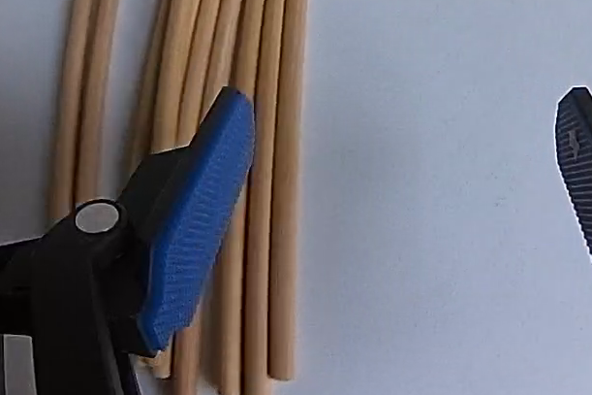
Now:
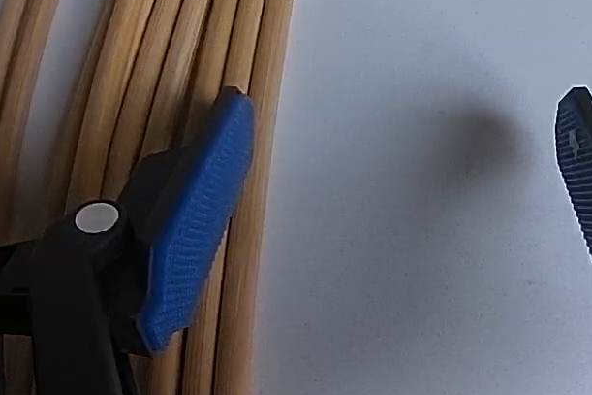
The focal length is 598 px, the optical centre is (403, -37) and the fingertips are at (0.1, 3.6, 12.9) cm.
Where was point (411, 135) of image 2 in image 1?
[422, 131]
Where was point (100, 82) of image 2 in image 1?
[163, 86]
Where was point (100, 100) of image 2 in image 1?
[165, 103]
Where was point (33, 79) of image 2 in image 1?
[104, 86]
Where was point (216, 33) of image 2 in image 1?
[248, 40]
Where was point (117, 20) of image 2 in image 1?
[172, 31]
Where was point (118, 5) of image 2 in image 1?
[171, 17]
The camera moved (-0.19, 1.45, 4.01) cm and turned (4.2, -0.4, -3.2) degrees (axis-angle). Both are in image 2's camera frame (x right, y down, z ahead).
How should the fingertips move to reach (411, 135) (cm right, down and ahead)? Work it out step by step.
Match in image 1: (422, 131)
Lens distortion: too large to triangulate
Depth ≈ 13.0 cm
Right of the camera = (x − centre x) × depth / focal length = (411 − 403) × 13.0 / 598 = 0.2 cm
Down from the camera = (y − centre y) × depth / focal length = (135 − (-37)) × 13.0 / 598 = 3.7 cm
From the fingertips = (right, down, depth) − fingertips = (0.2, 3.7, 13.0) − (0.1, 3.6, 12.9) = (0.1, 0.1, 0.1) cm
If I closed now, would that point be between the fingertips? yes
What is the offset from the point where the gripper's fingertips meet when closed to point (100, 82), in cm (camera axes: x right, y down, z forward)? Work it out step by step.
Match in image 1: (163, 86)
Lens distortion: too large to triangulate
Depth ≈ 12.5 cm
Right of the camera ≈ -7.1 cm
Down from the camera ≈ 2.8 cm
From the fingertips = (right, down, depth) − fingertips = (-7.1, 2.8, 12.5) − (0.1, 3.6, 12.9) = (-7.2, -0.8, -0.4) cm
If I closed now, would that point be between the fingertips? no
